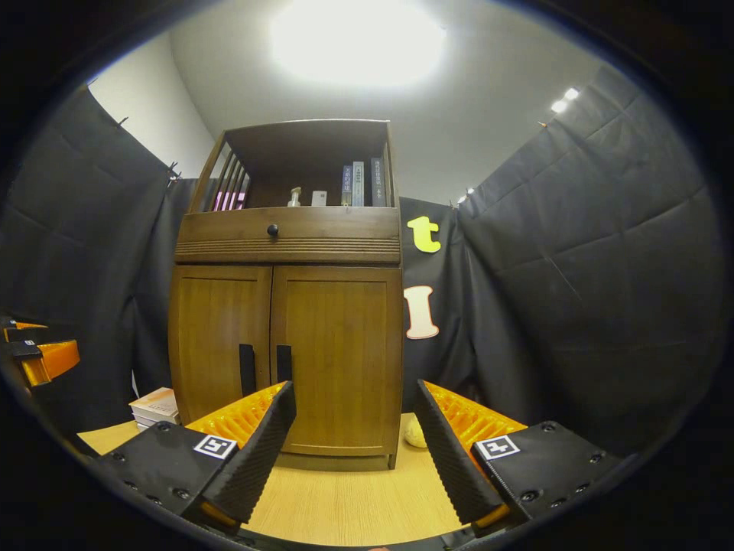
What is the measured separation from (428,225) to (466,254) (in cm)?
31.0

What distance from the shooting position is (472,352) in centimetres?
108.3

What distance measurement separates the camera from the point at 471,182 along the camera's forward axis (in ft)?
5.643

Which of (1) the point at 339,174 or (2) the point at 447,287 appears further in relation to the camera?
(2) the point at 447,287

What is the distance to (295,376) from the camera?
445mm

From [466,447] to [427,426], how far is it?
0.136 feet

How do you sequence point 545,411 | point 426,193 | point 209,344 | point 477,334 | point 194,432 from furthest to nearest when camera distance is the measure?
point 426,193 → point 477,334 → point 545,411 → point 209,344 → point 194,432

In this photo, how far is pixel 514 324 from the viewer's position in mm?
879

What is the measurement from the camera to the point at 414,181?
168.3 cm

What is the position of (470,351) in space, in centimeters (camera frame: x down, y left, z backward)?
(42.5, -51.9, -109.6)

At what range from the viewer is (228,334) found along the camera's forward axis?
1.453 ft

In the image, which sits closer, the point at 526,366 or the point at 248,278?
the point at 248,278

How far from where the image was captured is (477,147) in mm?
1763

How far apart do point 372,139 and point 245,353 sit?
804mm

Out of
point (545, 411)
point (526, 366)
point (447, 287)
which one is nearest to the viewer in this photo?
point (545, 411)

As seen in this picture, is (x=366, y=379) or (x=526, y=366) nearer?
(x=366, y=379)

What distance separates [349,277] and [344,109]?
1799 millimetres

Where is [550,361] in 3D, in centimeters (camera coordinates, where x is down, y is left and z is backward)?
(33.3, -64.4, -63.4)

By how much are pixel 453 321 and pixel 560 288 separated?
67.4 cm

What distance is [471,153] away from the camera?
1778 millimetres

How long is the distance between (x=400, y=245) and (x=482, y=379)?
2.817ft

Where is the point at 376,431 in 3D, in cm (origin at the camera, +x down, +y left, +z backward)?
(38.2, -2.4, -43.6)

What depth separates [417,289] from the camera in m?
1.278
